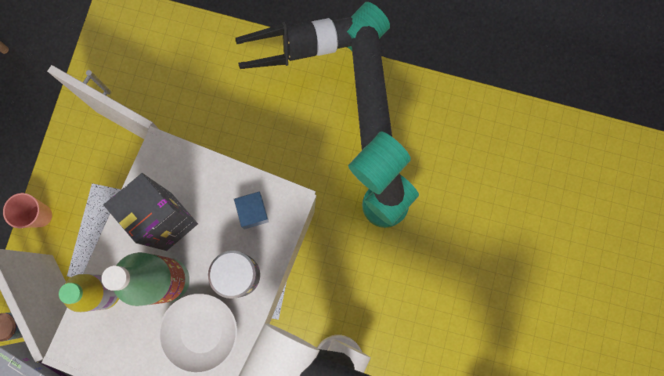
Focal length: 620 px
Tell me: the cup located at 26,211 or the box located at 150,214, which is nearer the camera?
box
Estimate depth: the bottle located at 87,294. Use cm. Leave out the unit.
93
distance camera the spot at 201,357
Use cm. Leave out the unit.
104
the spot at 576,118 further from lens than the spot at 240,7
no
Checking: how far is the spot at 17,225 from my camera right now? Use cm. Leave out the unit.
127
